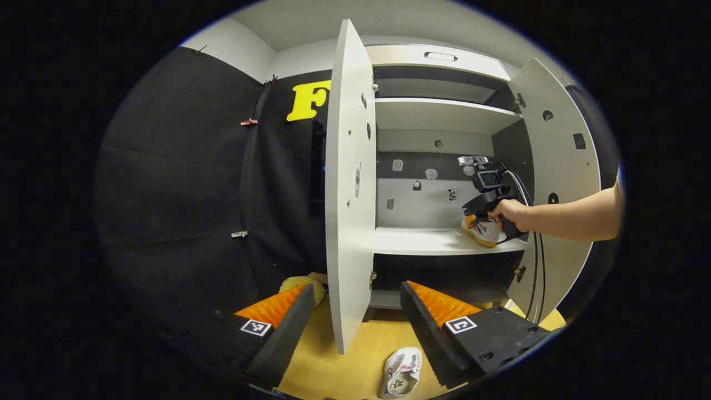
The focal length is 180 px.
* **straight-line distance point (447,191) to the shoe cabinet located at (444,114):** 32.9 cm
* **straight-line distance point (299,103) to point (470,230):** 107.4 cm
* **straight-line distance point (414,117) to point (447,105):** 14.7 cm
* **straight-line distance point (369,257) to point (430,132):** 58.9 cm
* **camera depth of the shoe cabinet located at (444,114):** 45.7 cm
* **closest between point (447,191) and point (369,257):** point (369,257)
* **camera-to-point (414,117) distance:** 52.6 cm
